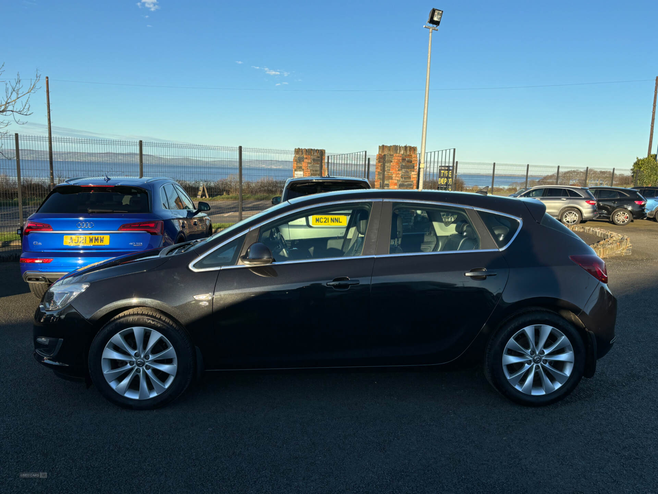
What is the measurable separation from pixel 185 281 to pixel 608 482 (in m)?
2.97

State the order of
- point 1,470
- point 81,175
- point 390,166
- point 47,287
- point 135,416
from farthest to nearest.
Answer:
point 390,166 → point 81,175 → point 47,287 → point 135,416 → point 1,470

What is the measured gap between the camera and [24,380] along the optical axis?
13.2ft

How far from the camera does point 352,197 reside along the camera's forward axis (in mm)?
3846

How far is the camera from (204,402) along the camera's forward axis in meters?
3.70

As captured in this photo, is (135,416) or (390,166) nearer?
(135,416)

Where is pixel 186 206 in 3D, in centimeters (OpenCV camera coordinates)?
(-237, -67, 793)

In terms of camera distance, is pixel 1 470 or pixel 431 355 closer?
pixel 1 470

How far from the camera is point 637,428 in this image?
10.9ft

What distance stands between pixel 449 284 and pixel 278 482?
1809mm

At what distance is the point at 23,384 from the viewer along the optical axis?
3947mm

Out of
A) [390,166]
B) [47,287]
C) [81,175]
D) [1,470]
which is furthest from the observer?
[390,166]

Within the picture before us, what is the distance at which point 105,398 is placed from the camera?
3.57 metres

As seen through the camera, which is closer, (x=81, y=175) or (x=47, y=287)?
(x=47, y=287)

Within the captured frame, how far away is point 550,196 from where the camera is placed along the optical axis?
61.8 ft

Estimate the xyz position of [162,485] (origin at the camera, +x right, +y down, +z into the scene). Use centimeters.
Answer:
(-93, 132, 265)

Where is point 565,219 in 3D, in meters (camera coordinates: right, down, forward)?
(9.08, -1.05, 18.30)

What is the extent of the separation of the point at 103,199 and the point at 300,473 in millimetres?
4650

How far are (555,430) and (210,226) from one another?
731 centimetres

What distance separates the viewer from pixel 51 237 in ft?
18.6

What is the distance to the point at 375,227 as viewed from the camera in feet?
12.2

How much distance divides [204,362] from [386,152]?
52.1 ft

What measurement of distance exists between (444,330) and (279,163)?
499 inches
